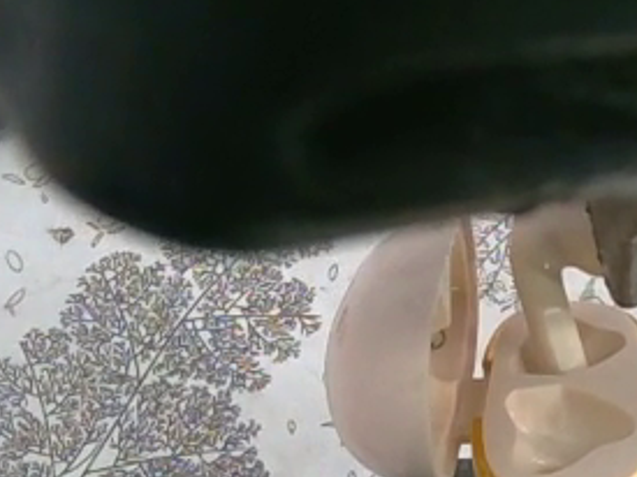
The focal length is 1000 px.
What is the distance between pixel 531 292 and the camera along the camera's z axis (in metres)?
0.132

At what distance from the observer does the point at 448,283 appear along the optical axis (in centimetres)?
11.6

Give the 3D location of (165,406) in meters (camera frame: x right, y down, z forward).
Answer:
(-0.043, 0.050, 0.312)

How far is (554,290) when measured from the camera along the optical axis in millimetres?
132

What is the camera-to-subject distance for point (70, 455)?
0.310 m

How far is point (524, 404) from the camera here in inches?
4.66

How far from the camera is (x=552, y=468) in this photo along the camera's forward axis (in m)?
0.106

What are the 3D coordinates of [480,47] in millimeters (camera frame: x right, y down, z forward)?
(6, -7, 37)

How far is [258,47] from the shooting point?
3.5 centimetres

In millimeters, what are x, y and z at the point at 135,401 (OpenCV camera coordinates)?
(-52, 49, 314)

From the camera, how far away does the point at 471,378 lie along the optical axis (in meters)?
0.120

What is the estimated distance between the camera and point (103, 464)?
1.009 ft
